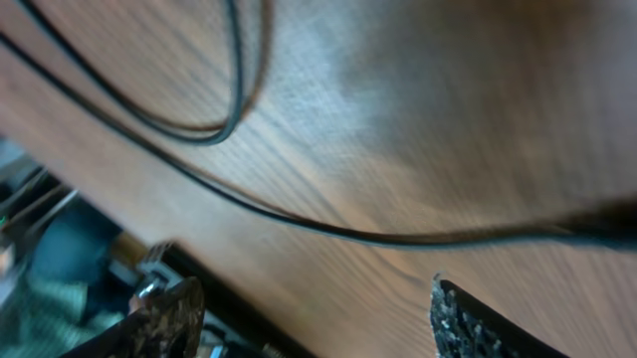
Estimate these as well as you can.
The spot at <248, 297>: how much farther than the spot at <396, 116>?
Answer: Around 20.1 centimeters deeper.
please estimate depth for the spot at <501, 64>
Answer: Maybe 7.4 centimeters.
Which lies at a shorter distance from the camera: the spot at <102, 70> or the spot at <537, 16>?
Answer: It's the spot at <537, 16>.
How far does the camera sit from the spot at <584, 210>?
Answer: About 9.1 centimeters.
